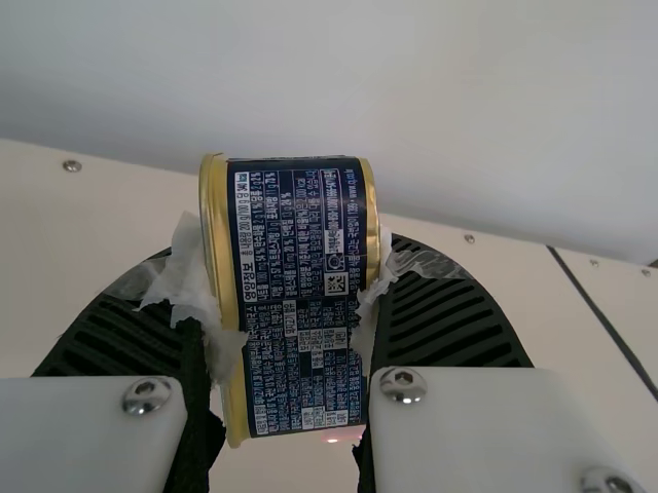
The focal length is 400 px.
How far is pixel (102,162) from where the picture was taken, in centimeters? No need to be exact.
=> 34 centimeters.
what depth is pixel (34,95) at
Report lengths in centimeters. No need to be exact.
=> 35 centimeters.
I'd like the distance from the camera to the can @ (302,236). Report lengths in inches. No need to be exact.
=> 4 inches.
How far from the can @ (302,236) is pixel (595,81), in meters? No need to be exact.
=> 0.44 meters.
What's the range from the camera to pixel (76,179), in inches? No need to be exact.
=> 13 inches.
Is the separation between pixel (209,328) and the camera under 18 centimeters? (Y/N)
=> Y.
